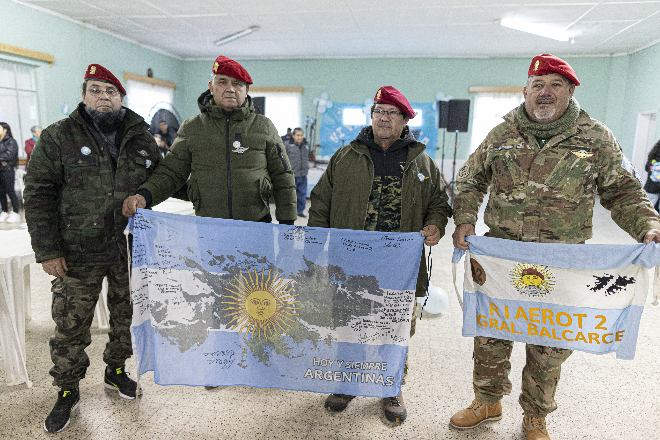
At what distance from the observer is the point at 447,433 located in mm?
1751

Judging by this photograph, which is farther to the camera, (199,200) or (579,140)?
(199,200)

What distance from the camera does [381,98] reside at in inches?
67.6

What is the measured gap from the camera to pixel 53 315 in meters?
1.77

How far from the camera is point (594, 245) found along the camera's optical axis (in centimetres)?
148

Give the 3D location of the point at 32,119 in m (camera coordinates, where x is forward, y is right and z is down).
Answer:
(6.55, -4.88, -1.65)

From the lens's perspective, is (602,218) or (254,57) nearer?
(602,218)

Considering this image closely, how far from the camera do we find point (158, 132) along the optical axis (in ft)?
25.8

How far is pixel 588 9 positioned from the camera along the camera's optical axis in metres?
5.82

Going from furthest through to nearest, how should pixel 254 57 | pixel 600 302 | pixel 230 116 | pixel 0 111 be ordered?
pixel 254 57 → pixel 0 111 → pixel 230 116 → pixel 600 302

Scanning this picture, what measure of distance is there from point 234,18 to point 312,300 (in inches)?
255

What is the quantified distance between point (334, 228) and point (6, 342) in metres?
1.74

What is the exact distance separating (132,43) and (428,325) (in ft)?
28.1

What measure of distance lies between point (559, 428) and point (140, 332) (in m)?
1.91

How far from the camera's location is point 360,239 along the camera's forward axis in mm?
1646

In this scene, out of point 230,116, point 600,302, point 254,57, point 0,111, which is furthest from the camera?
point 254,57

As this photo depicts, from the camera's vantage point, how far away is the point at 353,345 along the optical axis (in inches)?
66.6

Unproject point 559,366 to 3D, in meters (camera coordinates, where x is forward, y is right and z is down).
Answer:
(1.66, 0.95, 0.61)

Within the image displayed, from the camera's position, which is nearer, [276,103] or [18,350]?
[18,350]

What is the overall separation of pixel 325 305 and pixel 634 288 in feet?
3.90

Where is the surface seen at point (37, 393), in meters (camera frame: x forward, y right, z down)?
(1.96, -1.43, 0.85)

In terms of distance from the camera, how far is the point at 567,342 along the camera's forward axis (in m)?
1.59

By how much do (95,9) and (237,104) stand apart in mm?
6110
